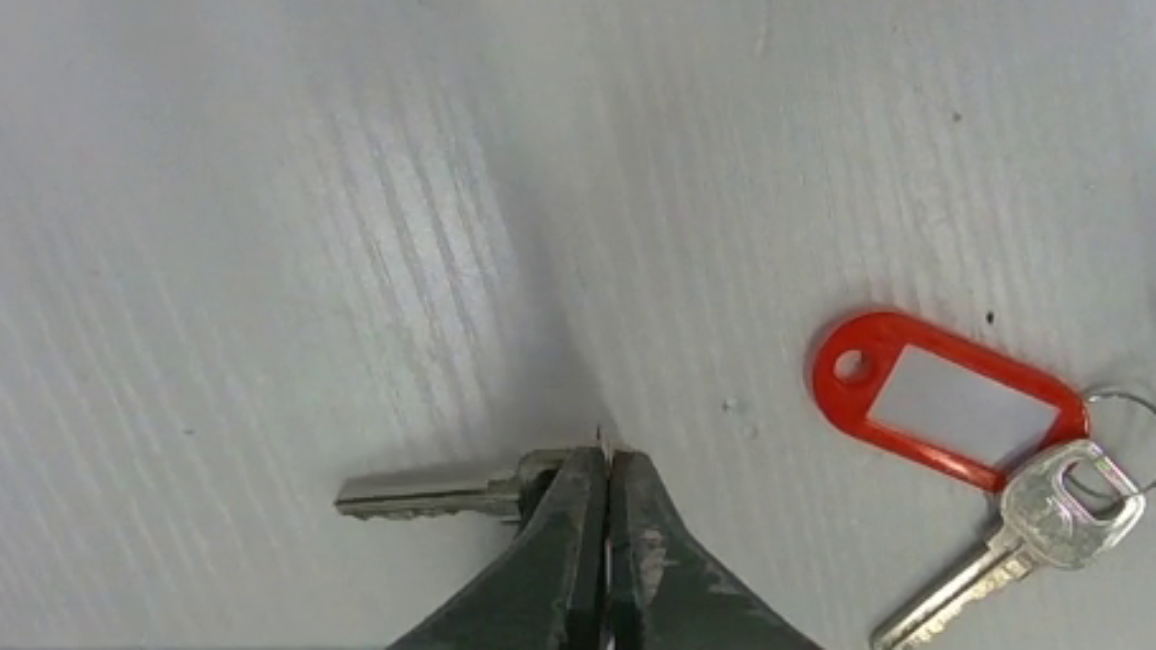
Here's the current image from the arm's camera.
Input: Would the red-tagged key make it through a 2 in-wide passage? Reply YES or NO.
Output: YES
